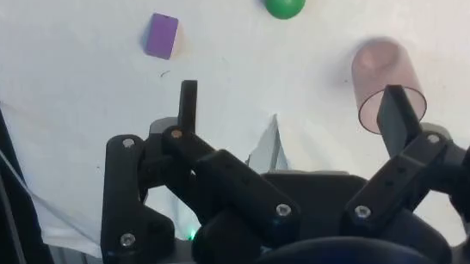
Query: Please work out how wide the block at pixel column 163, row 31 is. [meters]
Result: Looks like 0.029 m.
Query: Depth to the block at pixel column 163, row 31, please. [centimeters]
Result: About 59.0 cm from the camera.
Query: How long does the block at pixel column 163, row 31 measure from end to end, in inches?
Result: It comes to about 1.8 in.
